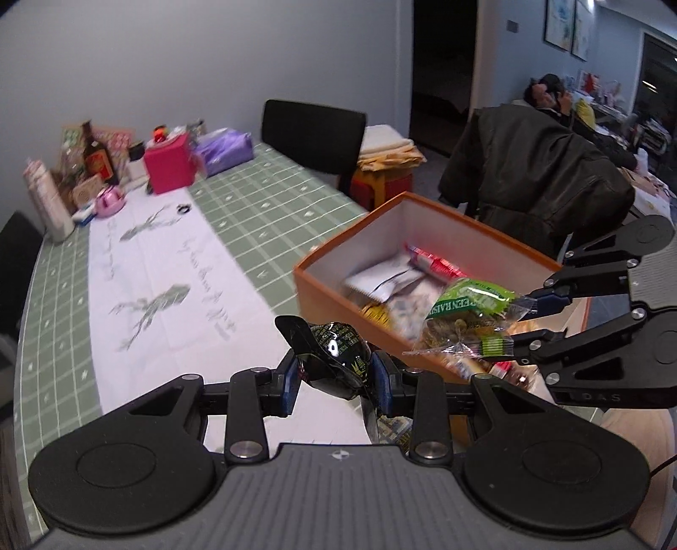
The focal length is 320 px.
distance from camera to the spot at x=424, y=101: 119 inches.
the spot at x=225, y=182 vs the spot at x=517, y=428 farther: The spot at x=225, y=182.
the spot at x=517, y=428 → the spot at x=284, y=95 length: 49 inches.
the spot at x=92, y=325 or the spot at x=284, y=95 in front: The spot at x=92, y=325.
